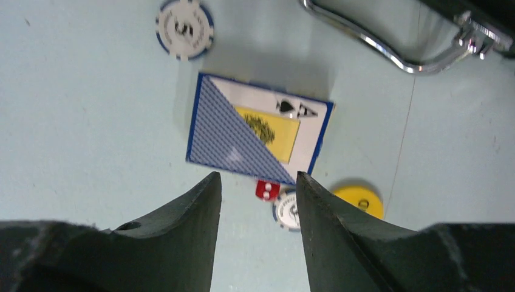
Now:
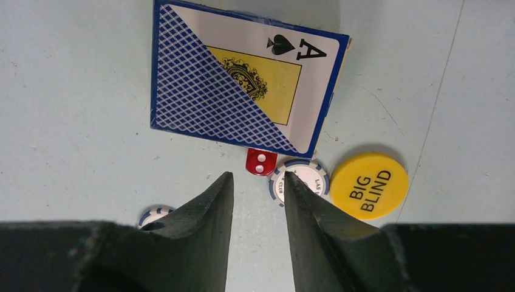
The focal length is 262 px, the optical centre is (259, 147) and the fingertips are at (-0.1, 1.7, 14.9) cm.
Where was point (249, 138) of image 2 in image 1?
[260, 172]
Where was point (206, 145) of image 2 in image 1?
[224, 175]
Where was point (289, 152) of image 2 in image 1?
[289, 183]
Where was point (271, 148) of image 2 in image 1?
[276, 180]
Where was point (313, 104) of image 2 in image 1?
[308, 148]
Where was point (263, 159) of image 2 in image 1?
[269, 188]
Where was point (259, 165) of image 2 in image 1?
[266, 193]
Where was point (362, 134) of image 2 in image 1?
[345, 170]
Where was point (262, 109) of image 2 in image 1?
[271, 151]
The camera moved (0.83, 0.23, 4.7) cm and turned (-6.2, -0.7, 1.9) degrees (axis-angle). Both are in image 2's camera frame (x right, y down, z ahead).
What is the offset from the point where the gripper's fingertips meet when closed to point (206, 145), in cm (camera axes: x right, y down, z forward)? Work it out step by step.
Same point in image 1: (224, 175)
Lens distortion: small
Without the rotation = (224, 175) rotated by (6.2, 0.7, -1.9) degrees = (228, 148)
Disparity in x = 228 - 206 = 22 px
Pixels from centre = 228 - 259 = -31 px
Depth = (focal length × move right - pixels from centre × move ahead) / disparity = (262 × 0.83 - (-31) × 4.7) / 22 = (217.46 - (-145.7)) / 22 = 363.16 / 22 = 16.5 cm
Right of the camera = (x - centre x) × depth / focal length = (206 - 259) × 16.5 / 262 = -3.3 cm
Down from the camera = (y - centre y) × depth / focal length = (145 - 147) × 16.5 / 262 = -0.1 cm
From the fingertips = (right, down, depth) - fingertips = (-3.3, -0.1, 16.5) - (-0.1, 1.7, 14.9) = (-3.2, -1.8, 1.6) cm
If I closed now, would that point be between the fingertips? no
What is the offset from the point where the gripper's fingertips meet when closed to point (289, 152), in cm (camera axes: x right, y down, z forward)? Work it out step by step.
Same point in image 1: (289, 183)
Lens distortion: small
Without the rotation = (289, 183) rotated by (6.2, 0.7, -1.9) degrees = (293, 153)
Disparity in x = 293 - 289 = 4 px, too small to triangulate
Depth ≈ 14.4 cm
Right of the camera = (x - centre x) × depth / focal length = (289 - 259) × 14.4 / 262 = 1.6 cm
Down from the camera = (y - centre y) × depth / focal length = (152 - 147) × 14.4 / 262 = 0.3 cm
From the fingertips = (right, down, depth) - fingertips = (1.6, 0.3, 14.4) - (-0.1, 1.7, 14.9) = (1.7, -1.4, -0.5) cm
If I closed now, would that point be between the fingertips? maybe
